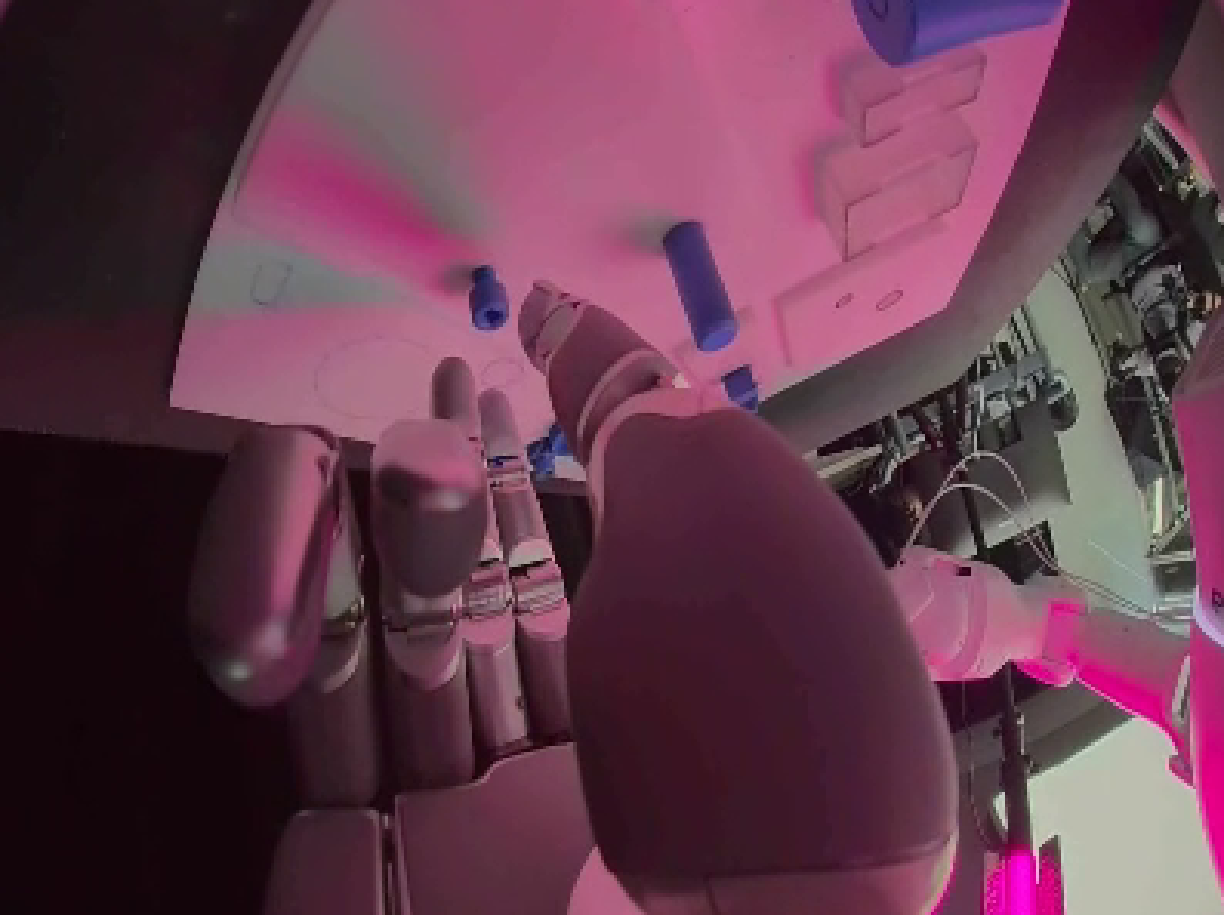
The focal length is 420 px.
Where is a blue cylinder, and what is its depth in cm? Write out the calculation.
Location: (685, 244)
Opposite edges: (680, 227), (720, 347)
Size in pixels = √((720 - 680)² + (347 - 227)²) = 126 px
True size ≈ 4.1 cm
Distance from the camera = focal length × true size / size in pixels = 420 × 4.1 / 126 = 13.7 cm
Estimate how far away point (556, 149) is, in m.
0.108
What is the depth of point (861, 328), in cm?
27.4
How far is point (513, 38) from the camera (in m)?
0.076
